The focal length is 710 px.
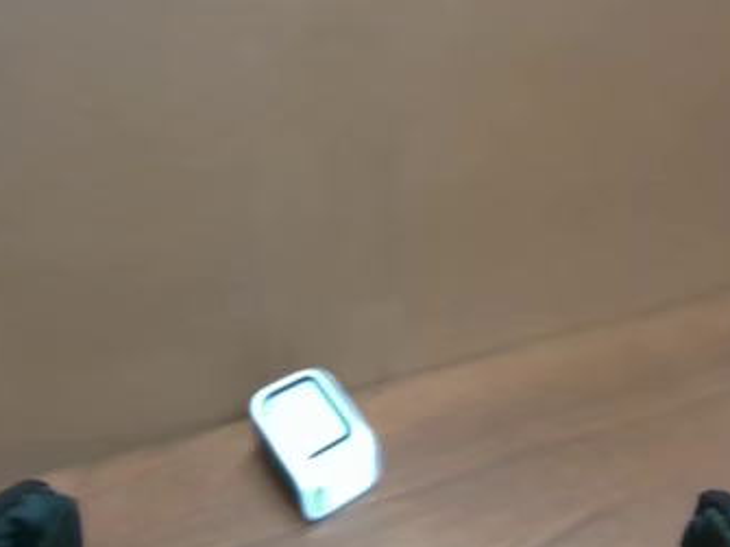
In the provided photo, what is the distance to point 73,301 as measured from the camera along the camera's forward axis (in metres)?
0.670

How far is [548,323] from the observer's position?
937mm

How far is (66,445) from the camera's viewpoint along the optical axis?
29.77 inches

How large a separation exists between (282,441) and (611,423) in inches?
15.17

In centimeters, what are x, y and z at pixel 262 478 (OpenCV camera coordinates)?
(-10.8, 21.6, 75.1)

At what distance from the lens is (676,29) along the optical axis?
75.5 centimetres

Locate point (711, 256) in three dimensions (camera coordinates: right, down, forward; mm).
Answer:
(489, -25, 990)

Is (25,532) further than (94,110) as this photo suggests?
No

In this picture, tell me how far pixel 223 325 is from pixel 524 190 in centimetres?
36.4

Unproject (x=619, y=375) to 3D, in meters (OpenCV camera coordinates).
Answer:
(0.320, 0.128, 0.884)

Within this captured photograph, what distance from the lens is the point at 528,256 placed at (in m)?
0.856

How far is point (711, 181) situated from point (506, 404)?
397 millimetres

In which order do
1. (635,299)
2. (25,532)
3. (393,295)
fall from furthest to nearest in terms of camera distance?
(635,299), (393,295), (25,532)

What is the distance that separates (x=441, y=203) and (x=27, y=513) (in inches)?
27.39

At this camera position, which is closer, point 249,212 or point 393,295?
point 249,212

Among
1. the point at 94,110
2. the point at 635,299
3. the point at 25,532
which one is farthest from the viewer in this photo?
the point at 635,299

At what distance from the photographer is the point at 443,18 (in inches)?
25.61

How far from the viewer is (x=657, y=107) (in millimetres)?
804

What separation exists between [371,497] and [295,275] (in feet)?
0.797

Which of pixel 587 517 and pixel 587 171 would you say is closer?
pixel 587 517

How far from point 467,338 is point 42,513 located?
32.42 inches

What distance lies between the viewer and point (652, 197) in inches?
34.69

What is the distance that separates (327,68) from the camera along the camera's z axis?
25.08 inches
